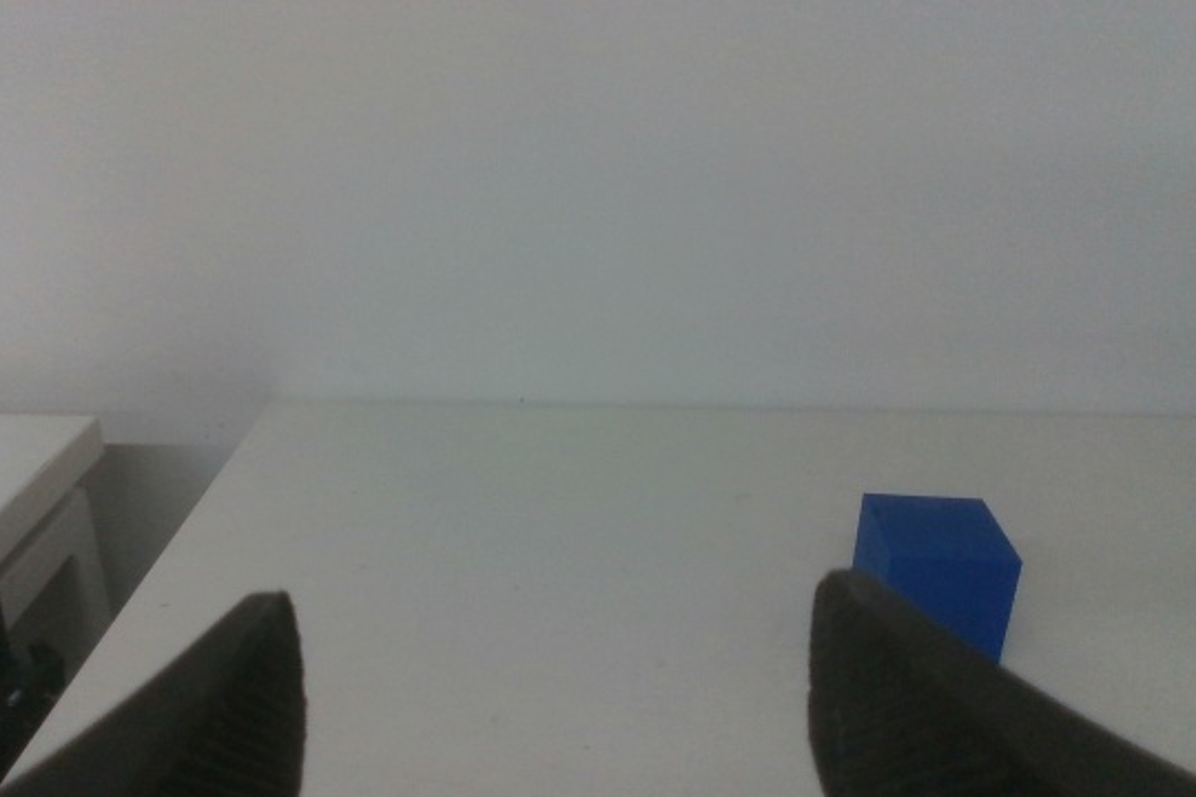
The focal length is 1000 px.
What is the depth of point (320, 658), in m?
0.431
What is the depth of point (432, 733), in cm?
38.7
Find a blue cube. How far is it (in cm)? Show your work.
Pixel: (935, 550)
Edge pixels: (863, 497), (1012, 597)
Span in the image = sqrt((1012 - 863)**2 + (597 - 497)**2) = 179 px
Physical span ~ 7.0 cm
Distance = focal length * physical span / span in the image = 1000 * 7.0 / 179 = 39.1 cm
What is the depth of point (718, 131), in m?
0.591
